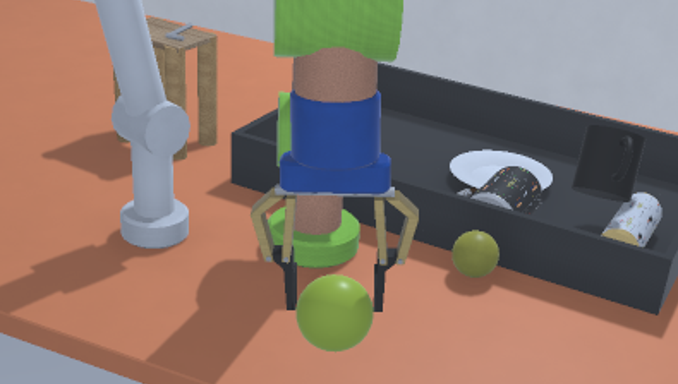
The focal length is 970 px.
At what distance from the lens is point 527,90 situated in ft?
6.089

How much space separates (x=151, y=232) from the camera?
45.96 inches

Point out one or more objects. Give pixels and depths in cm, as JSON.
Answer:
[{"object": "mug", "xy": [608, 163], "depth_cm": 122.7}, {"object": "ball", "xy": [476, 254], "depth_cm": 113.0}, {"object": "can", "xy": [635, 220], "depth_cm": 120.8}]

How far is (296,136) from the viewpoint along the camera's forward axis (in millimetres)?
788

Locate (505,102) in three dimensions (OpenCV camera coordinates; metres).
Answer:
(0.264, -0.142, 1.536)

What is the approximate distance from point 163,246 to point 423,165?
443 mm

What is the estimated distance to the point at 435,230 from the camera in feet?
4.003

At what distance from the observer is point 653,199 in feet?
4.166

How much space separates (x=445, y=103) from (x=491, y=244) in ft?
1.626

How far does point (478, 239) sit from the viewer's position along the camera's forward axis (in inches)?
44.77

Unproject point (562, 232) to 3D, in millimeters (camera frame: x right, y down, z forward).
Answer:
(264, 47, 1133)

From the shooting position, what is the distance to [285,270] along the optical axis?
84.3 cm

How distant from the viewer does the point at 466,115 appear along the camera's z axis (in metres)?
1.579
